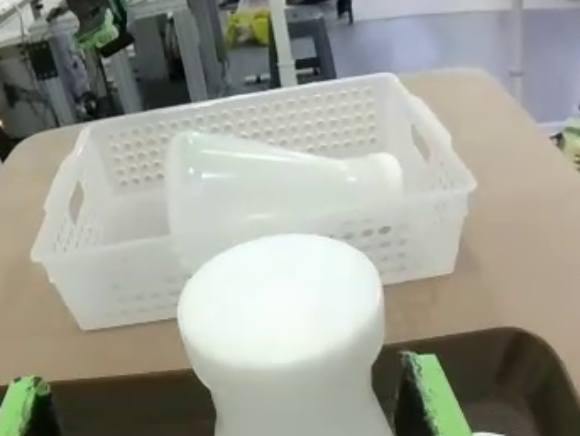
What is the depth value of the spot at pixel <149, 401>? 13.1 in.
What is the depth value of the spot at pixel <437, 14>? 159.3 in.
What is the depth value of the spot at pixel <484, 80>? 27.5 in.
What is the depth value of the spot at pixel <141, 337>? 15.8 in.
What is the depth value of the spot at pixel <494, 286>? 15.8 in.
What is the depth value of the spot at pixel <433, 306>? 15.4 in.
